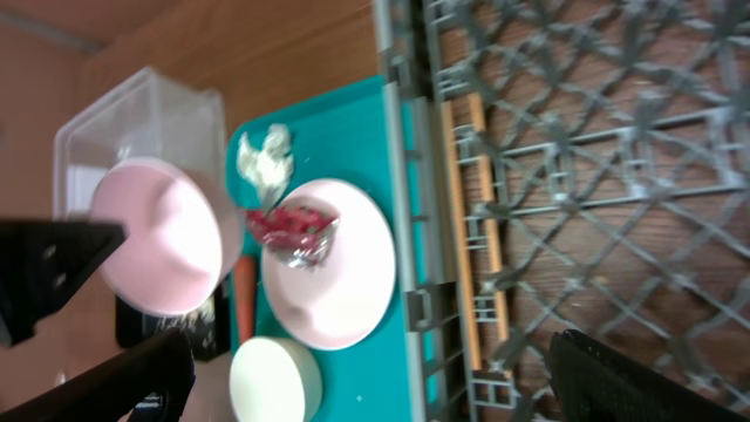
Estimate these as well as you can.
The side offset from the fingertips to the red shiny wrapper works out to nine centimetres left.
Counting only the direction the gripper points, the red shiny wrapper is ahead of the jaw tips by thirty-one centimetres.
